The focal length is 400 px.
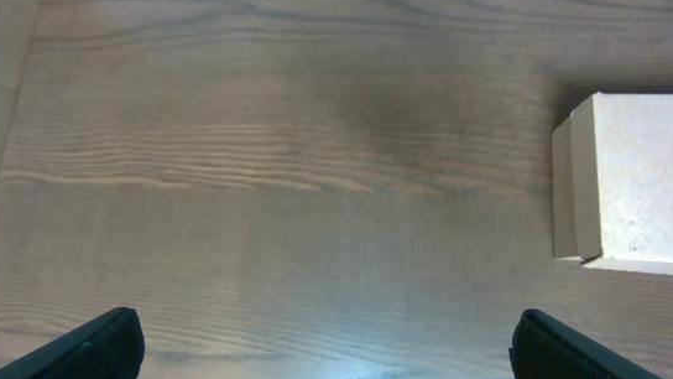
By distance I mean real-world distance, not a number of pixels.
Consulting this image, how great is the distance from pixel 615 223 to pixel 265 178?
34.2 cm

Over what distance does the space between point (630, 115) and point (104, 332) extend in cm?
39.0

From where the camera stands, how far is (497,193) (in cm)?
43.3

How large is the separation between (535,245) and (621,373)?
0.384 m

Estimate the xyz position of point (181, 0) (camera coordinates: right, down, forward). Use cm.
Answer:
(-21.9, -26.6, 55.4)

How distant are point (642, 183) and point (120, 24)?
64.4 cm

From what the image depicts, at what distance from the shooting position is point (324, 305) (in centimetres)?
43.4

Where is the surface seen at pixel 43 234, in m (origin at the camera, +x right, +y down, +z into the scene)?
(-0.380, 0.059, 0.505)

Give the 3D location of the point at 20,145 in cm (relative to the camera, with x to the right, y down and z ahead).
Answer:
(-44.2, -6.1, 54.1)

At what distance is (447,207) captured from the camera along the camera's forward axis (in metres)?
0.437

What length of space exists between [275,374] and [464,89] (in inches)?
14.89

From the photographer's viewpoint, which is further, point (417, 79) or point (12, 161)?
point (12, 161)

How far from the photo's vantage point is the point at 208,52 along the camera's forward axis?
528mm

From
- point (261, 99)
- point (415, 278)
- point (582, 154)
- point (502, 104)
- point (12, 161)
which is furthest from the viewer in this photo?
point (12, 161)

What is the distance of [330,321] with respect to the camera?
429 mm

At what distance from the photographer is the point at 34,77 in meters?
0.565

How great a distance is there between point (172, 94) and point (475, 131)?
383 millimetres

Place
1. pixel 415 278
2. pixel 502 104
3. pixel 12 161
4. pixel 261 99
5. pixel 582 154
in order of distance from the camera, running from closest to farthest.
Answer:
pixel 582 154
pixel 415 278
pixel 502 104
pixel 261 99
pixel 12 161

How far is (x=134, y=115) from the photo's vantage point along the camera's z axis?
52.4 cm

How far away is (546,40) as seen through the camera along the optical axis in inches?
18.22

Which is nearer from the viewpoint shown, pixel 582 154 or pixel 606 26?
pixel 582 154

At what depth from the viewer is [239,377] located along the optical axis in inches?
16.92

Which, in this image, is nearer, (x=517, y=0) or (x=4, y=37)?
(x=517, y=0)
